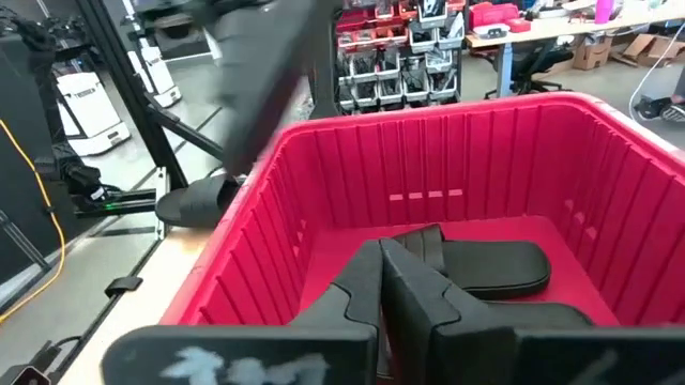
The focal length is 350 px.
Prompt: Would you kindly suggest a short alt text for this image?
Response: Gripper view into a red plastic bin

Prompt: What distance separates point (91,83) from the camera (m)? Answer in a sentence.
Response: That's 3.40 m.

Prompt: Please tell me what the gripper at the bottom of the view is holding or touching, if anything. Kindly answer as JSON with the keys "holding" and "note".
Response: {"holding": null, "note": "Nothing is clearly held; the gripper's dark fingers appear in front of dark items, and contact can't be confirmed."}

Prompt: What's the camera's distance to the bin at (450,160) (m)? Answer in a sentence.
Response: It's 0.52 m away.

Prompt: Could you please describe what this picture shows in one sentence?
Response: A robot's wrist camera looks past dark gripper fingers into a large pinkish-red plastic bin with dark padded-looking items inside, in a workshop-like room with shelves, desks and cardboard boxes behind.

